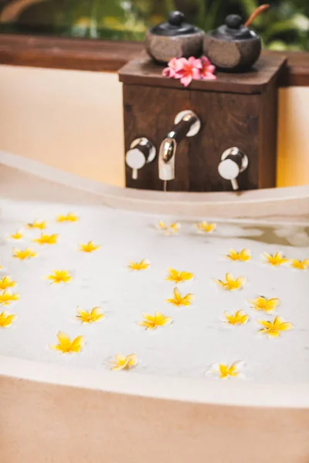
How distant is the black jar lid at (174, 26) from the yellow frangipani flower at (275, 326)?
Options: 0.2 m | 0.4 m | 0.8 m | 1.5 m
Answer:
0.8 m
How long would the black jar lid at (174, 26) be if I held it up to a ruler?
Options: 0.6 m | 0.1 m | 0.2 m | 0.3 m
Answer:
0.1 m
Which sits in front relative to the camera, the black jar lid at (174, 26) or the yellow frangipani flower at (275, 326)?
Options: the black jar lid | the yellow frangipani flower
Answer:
the yellow frangipani flower
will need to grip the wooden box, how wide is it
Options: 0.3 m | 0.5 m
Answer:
0.3 m
